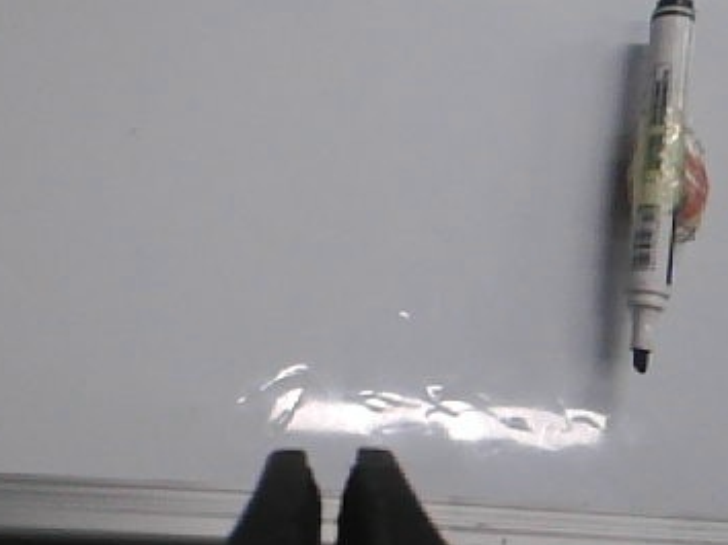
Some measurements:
<question>Report the point-to-point distance between the surface at (282, 332) and the surface at (81, 155). (Unit: cm) Round it. Leave out the unit.</question>
<answer>9</answer>
<question>Can you tell how far the surface at (219, 52) is from the camera? (Unit: cm) Round it. Leave out the unit.</question>
<answer>36</answer>
<question>Please estimate how far the surface at (7, 3) lies from the surface at (628, 402). (Unit: cm) Round it. Leave out the unit.</question>
<answer>26</answer>
<question>What's the camera depth reading for the surface at (169, 389)? (Unit: cm) Round it. Leave out the unit.</question>
<answer>33</answer>
<question>what depth is the surface at (7, 3) at
(Unit: cm) Round it. Leave out the unit.</question>
<answer>35</answer>
<question>i need the depth for the surface at (223, 251)
(Unit: cm) Round it. Leave out the unit.</question>
<answer>35</answer>
<question>What depth would a depth sensor at the camera report for the surface at (282, 332)? (Unit: cm) Round it. Leave out the unit.</question>
<answer>34</answer>
